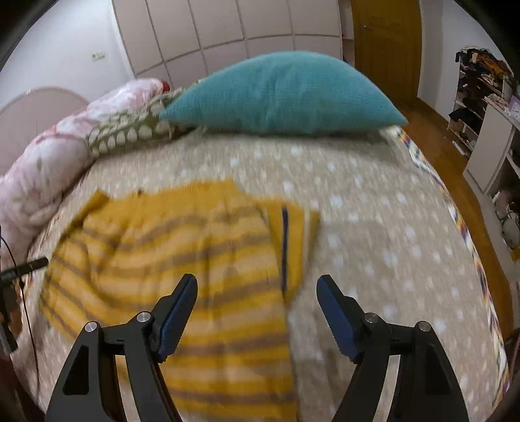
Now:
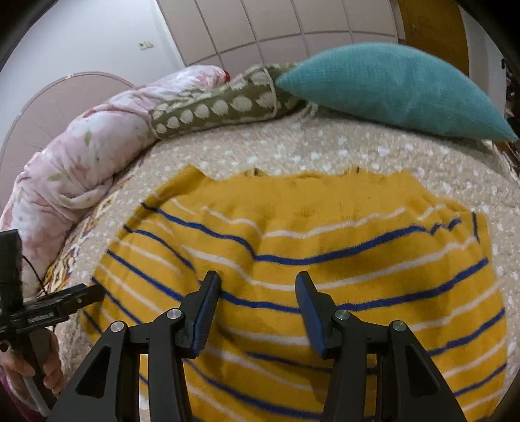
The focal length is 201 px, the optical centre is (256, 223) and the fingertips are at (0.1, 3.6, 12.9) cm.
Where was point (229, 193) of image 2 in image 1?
[122, 210]
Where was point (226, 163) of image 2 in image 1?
[130, 184]
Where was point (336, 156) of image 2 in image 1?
[198, 172]
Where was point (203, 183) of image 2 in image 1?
[107, 204]
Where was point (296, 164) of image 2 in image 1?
[170, 182]
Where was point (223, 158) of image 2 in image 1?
[129, 180]
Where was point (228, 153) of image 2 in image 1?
[133, 175]
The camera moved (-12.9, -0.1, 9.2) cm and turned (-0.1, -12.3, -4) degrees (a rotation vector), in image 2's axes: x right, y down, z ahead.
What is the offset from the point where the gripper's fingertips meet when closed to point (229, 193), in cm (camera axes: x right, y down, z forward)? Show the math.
Same point in image 1: (122, 210)
Lens distortion: too large to triangulate
Depth ≈ 19.7 cm
Right of the camera = (x - centre x) * depth / focal length = (229 - 256) * 19.7 / 201 = -2.6 cm
Down from the camera = (y - centre y) * depth / focal length = (193 - 223) * 19.7 / 201 = -2.9 cm
Offset = (right, down, depth) - fingertips = (-2.6, -2.9, 19.7) - (0.1, 3.6, 12.9) = (-2.7, -6.5, 6.8) cm
Would closing now pinch that exact spot? no
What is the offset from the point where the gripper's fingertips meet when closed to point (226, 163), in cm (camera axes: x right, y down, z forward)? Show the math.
Same point in image 1: (130, 184)
Lens distortion: too large to triangulate
Depth ≈ 31.1 cm
Right of the camera ≈ -4.9 cm
Down from the camera ≈ -9.7 cm
Offset = (right, down, depth) - fingertips = (-4.9, -9.7, 31.1) - (0.1, 3.6, 12.9) = (-5.0, -13.3, 18.2) cm
Would closing now pinch that exact spot? no
